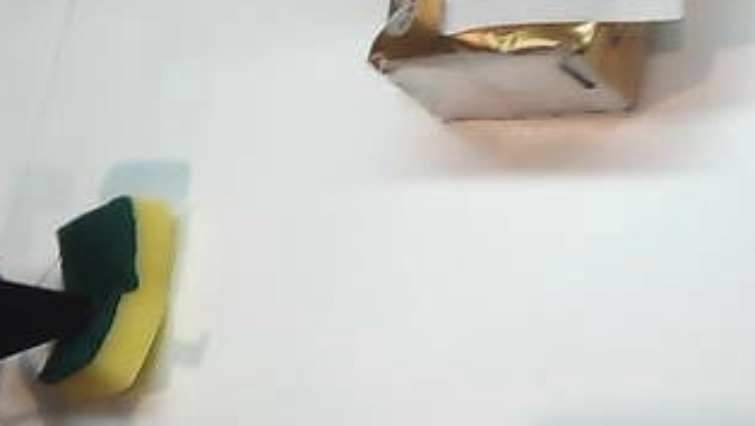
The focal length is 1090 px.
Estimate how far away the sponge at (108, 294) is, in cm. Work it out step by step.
Real span: about 10.8 cm
Opposite edges: (95, 398), (122, 197)
Apparent span = sqrt((122 - 95)^2 + (398 - 197)^2) = 203 px
Depth = focal length * real span / apparent span = 1090 * 10.8 / 203 = 58.0 cm
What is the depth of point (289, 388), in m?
0.506
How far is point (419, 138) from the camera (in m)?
0.489
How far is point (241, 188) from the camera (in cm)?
56.5
